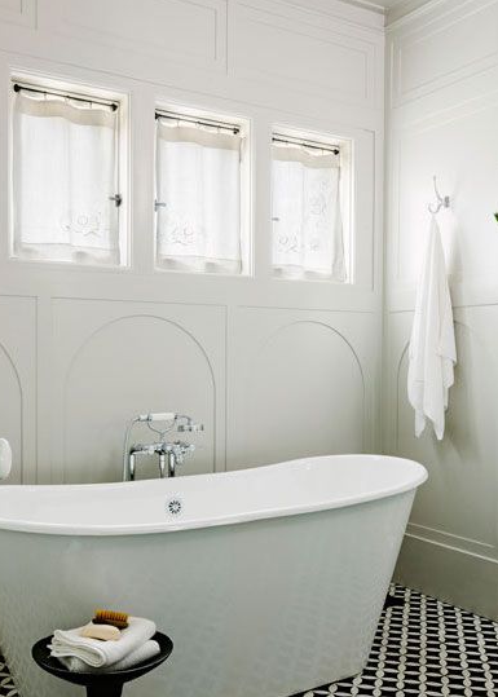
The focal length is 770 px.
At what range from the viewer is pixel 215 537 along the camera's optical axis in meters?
2.37

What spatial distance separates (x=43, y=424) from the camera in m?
3.11

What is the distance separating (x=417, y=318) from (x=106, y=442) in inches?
60.0

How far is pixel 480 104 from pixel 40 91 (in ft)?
6.42

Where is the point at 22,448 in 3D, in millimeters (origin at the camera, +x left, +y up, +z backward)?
(892, -390, -3066)

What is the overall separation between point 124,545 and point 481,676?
1469mm

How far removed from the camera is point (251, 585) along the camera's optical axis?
8.12 feet

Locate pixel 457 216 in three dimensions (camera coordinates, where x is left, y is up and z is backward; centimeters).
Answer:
(-99, 62, -359)

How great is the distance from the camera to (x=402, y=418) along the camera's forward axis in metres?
3.93

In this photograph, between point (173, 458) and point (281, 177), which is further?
point (281, 177)

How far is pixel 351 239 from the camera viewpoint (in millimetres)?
3975

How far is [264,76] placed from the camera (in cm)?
363

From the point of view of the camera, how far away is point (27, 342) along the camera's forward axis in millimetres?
3067

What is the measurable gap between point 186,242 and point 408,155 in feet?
4.16

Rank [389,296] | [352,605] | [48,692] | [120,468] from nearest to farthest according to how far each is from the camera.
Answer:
1. [48,692]
2. [352,605]
3. [120,468]
4. [389,296]

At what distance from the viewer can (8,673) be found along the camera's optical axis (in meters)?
2.89

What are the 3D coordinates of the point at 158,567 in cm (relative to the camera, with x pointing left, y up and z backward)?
(26, -64, -229)

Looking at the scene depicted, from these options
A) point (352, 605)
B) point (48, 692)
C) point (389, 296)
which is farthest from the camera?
point (389, 296)

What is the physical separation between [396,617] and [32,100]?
2717 millimetres

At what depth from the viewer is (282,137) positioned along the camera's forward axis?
3.82 m

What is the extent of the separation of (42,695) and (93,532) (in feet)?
1.80

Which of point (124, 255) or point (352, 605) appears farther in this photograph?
point (124, 255)

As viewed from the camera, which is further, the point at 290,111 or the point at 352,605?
the point at 290,111
